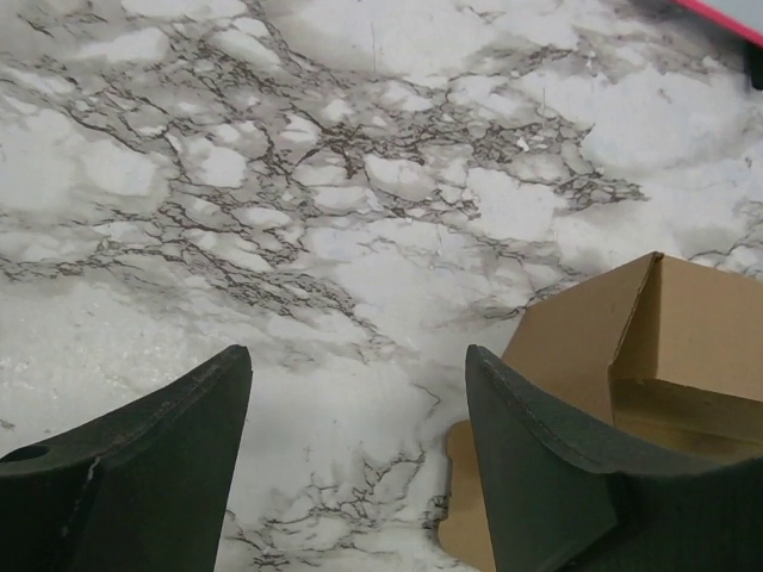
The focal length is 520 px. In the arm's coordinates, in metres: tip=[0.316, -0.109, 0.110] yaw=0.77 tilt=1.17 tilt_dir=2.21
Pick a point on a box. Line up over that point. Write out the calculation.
Box: pixel (694, 334)
Where the gripper would land: (302, 387)
Error right in the image: about 0.135 m
Error up in the image: about 0.016 m
Image right, in the arm's axes = (cos(yaw), sin(yaw)) = (cos(0.77), sin(0.77)) = (0.718, 0.696)
Image up, in the arm's axes = (-sin(yaw), cos(yaw)) = (-0.696, 0.718)
Move = error right * image right + error up * image up = 0.135 * (0.718, 0.696) + 0.016 * (-0.696, 0.718) = (0.086, 0.105) m
Target = tip + move = (0.316, -0.109) + (0.086, 0.105) = (0.402, -0.004) m
Distance to move = sqrt(0.086^2 + 0.105^2) = 0.136 m
Lined up before the move (within 0.02 m)? 0.136 >= 0.02, so no
